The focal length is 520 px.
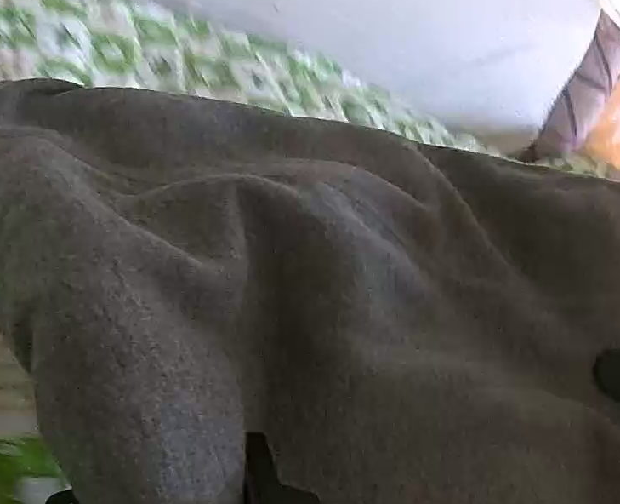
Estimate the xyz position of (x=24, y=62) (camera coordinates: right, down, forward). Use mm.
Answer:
(-162, -118, 265)

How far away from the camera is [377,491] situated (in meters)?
0.132

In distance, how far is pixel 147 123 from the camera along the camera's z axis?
149 mm

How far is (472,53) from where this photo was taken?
660 mm

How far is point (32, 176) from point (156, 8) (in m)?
0.339

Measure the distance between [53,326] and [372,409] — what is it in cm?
8.9

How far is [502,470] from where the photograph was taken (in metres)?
0.161

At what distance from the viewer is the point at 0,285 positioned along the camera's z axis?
0.103 meters

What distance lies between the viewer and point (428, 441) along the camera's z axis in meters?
0.148

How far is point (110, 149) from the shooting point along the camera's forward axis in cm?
14.2

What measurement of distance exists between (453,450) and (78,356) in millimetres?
117

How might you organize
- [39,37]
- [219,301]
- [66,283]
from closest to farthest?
1. [66,283]
2. [219,301]
3. [39,37]

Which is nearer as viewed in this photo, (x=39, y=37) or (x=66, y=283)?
(x=66, y=283)

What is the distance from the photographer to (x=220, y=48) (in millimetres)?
407

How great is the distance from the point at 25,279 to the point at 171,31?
1.128 ft

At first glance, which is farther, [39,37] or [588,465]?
[39,37]

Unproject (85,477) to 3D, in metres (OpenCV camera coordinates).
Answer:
(-0.039, 0.040, 0.081)
